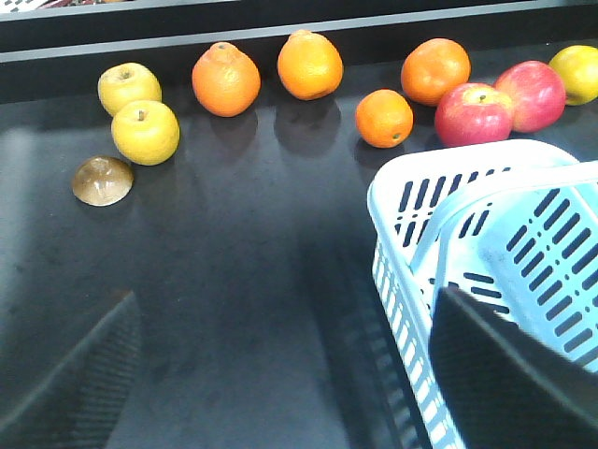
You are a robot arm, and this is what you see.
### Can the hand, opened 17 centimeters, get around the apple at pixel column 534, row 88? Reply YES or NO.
YES

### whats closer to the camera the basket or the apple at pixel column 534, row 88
the basket

